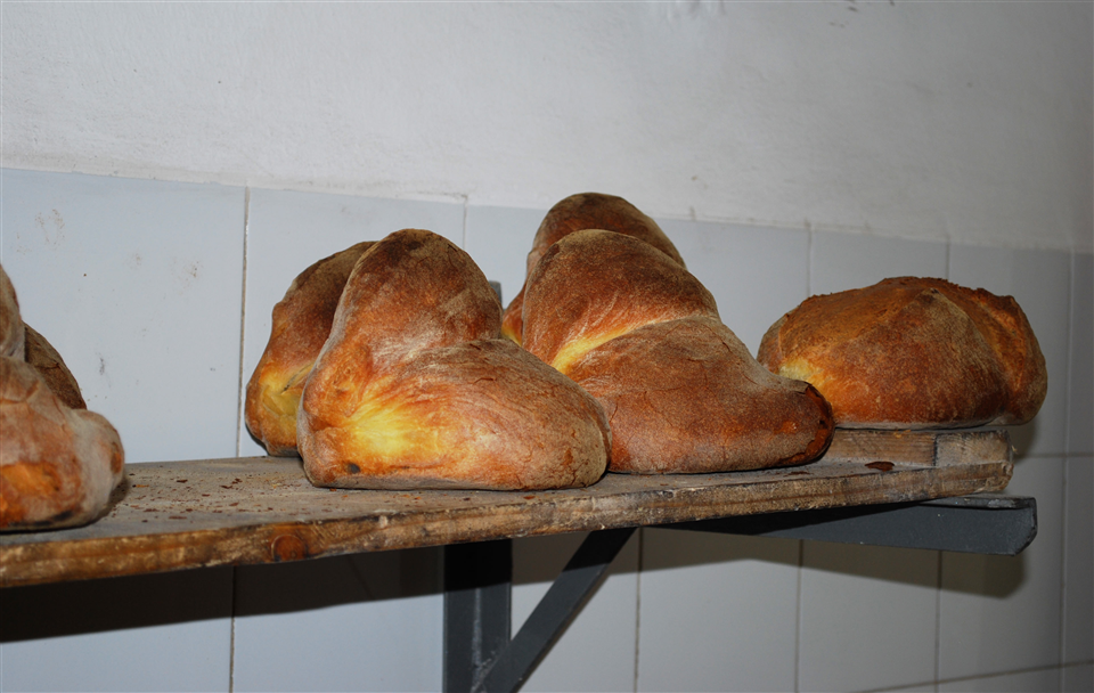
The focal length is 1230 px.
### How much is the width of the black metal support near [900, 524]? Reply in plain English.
4.1cm

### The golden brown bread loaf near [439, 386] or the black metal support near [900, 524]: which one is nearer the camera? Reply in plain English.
That's the golden brown bread loaf.

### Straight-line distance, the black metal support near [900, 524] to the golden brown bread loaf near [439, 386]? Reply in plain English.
The distance is about 52.1cm.

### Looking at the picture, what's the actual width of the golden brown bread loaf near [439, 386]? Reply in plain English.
Just about 25.6cm.

